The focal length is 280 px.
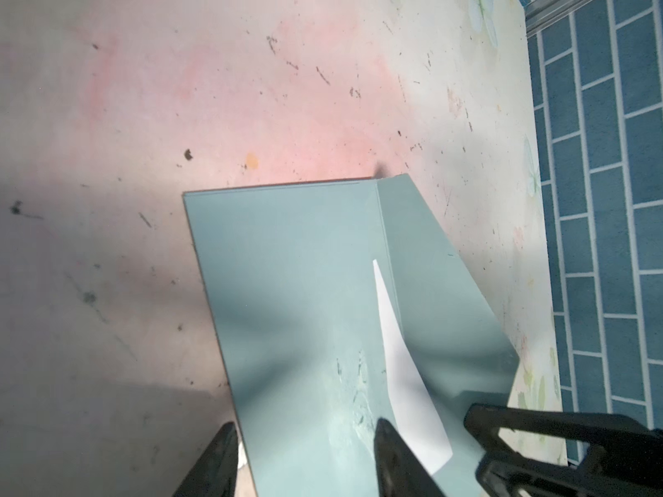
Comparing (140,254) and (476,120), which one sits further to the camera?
(476,120)

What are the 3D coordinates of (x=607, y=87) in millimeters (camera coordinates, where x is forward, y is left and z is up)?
(496, -418, 228)

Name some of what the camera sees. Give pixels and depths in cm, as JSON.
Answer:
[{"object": "letter", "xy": [403, 374], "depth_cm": 16.7}]

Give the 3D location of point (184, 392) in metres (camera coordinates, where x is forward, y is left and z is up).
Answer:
(0.086, 0.049, -0.045)

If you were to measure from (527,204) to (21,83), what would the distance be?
49.8 centimetres

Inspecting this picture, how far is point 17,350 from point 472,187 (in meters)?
0.318

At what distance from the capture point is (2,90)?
0.067m

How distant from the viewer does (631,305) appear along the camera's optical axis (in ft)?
1.557

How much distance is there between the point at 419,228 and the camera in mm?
165

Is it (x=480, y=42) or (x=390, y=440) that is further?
(x=480, y=42)

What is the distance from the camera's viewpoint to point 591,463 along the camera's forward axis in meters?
0.148

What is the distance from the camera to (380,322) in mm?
158

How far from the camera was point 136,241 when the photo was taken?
0.083 meters

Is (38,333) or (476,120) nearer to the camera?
(38,333)

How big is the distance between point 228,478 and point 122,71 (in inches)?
4.75

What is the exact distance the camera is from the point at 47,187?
0.070 metres

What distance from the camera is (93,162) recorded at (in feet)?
0.256

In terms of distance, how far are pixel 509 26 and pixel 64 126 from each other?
0.532 meters
